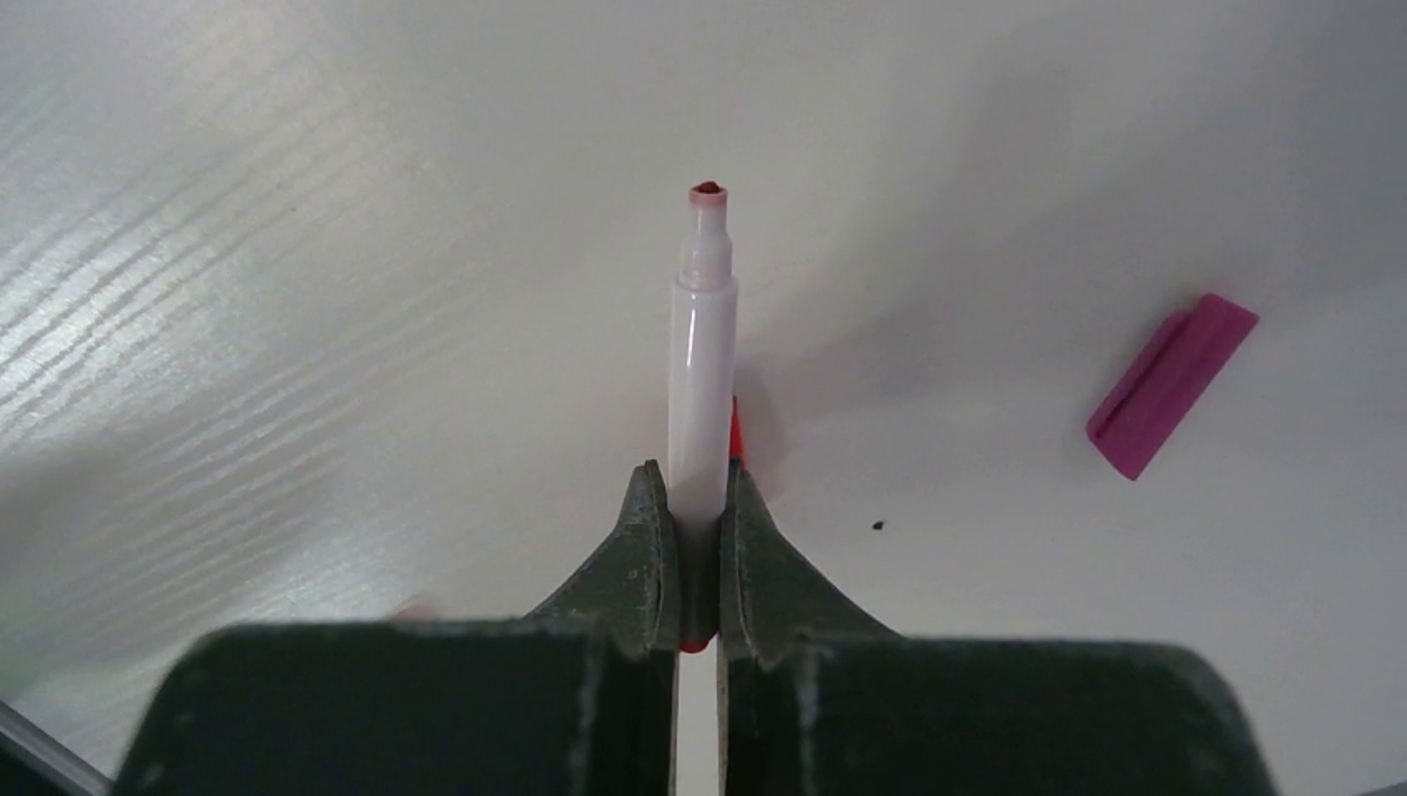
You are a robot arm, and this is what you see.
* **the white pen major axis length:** 0.059 m
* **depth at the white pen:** 0.091 m
